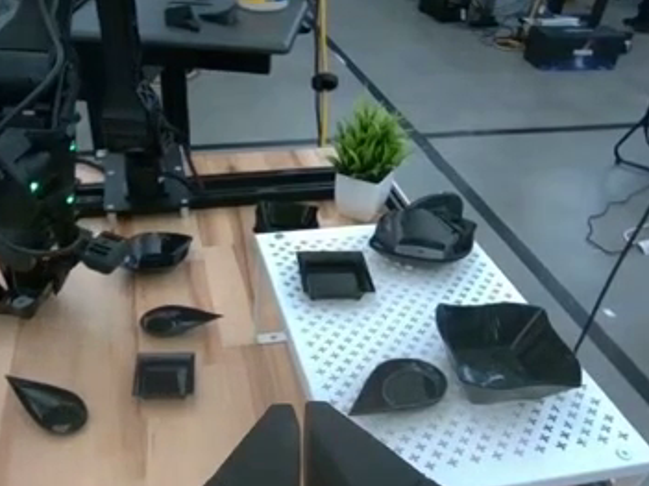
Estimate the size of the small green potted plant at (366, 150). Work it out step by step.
Physical size ≈ 14.8 cm
Endpoints: (338, 210), (385, 111)
Apparent size = √((385 − 338)² + (210 − 111)²) = 110 px
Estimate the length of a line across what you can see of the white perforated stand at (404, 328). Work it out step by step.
Physical size ≈ 36.9 cm
Endpoints: (264, 234), (637, 485)
Apparent size = √((637 − 264)² + (485 − 234)²) = 450 px
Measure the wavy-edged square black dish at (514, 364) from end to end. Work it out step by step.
Physical size ≈ 8.3 cm
Endpoints: (450, 353), (572, 353)
Apparent size = 572 − 450 = 122 px
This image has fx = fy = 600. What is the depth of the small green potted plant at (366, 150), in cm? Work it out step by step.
Depth = focal length × physical size / apparent size = 600 × 14.8 / 110 = 80.7 cm
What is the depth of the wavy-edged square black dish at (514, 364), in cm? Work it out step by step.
Depth = focal length × physical size / apparent size = 600 × 8.3 / 122 = 40.8 cm
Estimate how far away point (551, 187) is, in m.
2.822
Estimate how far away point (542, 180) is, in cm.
288.4
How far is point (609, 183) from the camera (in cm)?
285.9
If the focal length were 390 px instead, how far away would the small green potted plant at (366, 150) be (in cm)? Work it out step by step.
Depth = focal length × physical size / apparent size = 390 × 14.8 / 110 = 52.5 cm
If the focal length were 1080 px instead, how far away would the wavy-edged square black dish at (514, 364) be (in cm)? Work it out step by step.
Depth = focal length × physical size / apparent size = 1080 × 8.3 / 122 = 73.5 cm
